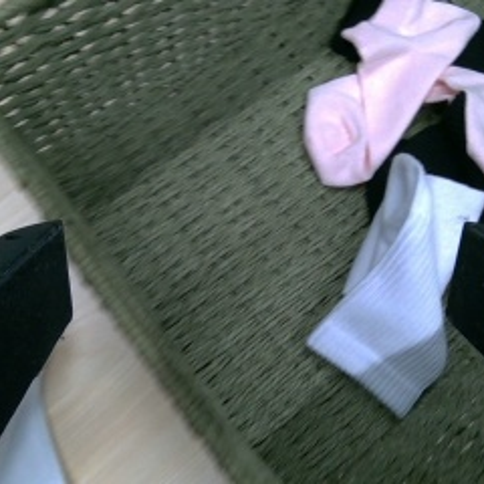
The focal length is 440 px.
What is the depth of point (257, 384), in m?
0.256
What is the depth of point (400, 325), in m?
0.234
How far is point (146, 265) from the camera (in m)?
0.270
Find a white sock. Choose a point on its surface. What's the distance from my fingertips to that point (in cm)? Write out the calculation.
Where the fingertips would meet: at (271, 250), depth ≈ 11.2 cm
White sock: at (408, 293), depth ≈ 23.1 cm
Forward = object depth − fingertip depth = 23.1 − 11.2 = 11.9 cm
Right of the fingertips ≈ 8.3 cm
Down from the fingertips ≈ 2.5 cm
Total distance = √(forward² + right² + down²) = √(11.9² + 8.3² + 2.5²) = 14.7 cm
